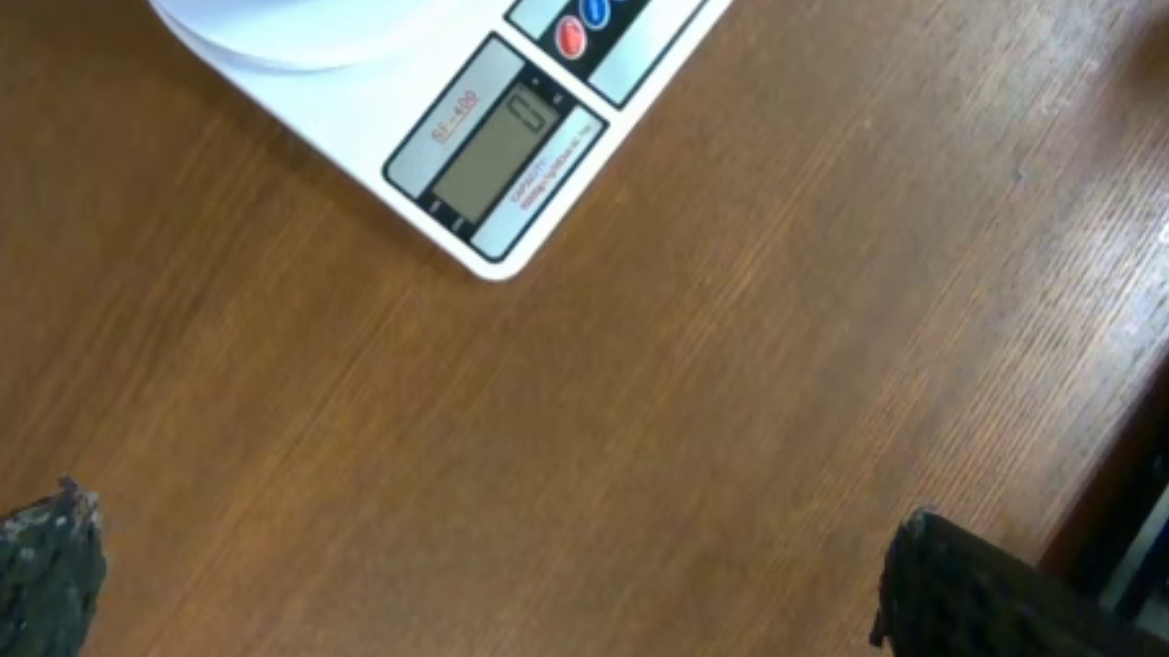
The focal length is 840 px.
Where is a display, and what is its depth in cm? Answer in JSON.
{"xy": [518, 125], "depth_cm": 31.0}
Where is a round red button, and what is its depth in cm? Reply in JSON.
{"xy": [570, 32], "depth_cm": 31.3}
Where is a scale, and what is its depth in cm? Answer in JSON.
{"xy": [466, 73], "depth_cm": 30.9}
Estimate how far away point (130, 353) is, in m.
0.33
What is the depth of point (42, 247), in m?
0.33
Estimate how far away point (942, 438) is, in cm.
30.9
